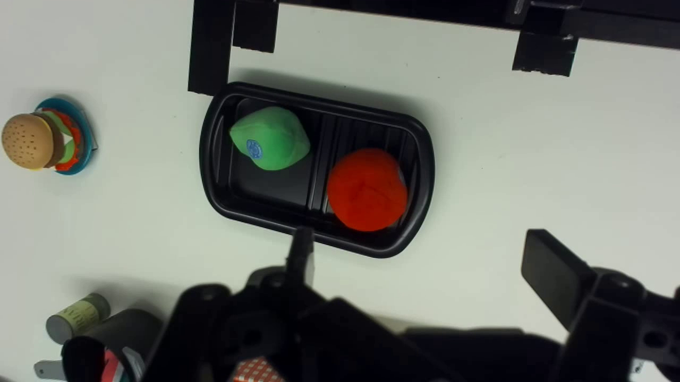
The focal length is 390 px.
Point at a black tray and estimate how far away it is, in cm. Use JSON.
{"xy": [270, 199], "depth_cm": 45.7}
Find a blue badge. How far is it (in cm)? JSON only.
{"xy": [253, 147], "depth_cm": 38.1}
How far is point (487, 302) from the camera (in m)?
0.424
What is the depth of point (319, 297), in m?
0.107
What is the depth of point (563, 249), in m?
0.136
